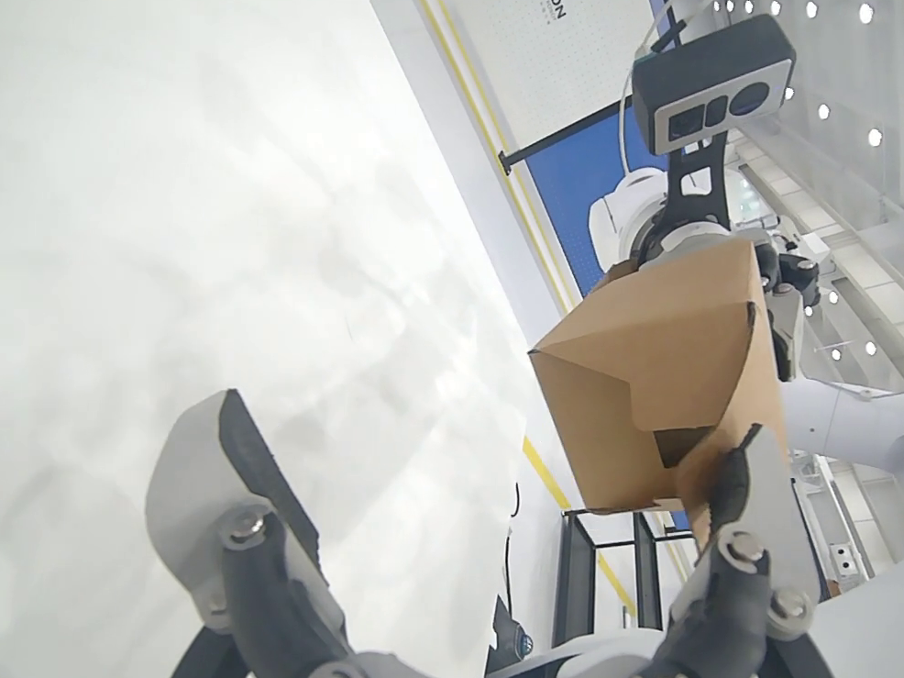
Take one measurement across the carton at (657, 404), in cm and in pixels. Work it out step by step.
Real size ~ 7.3 cm
Endpoints: (556, 426), (776, 379)
Apparent size = sqrt((776 - 556)**2 + (426 - 379)**2) = 225 px
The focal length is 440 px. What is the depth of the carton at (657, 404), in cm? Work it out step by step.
Depth = focal length * real size / apparent size = 440 * 7.3 / 225 = 14.3 cm
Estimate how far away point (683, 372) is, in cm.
13.2
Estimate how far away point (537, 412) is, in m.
2.47
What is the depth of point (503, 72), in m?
2.45
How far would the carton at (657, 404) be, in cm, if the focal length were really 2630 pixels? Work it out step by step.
Depth = focal length * real size / apparent size = 2630 * 7.3 / 225 = 85.3 cm
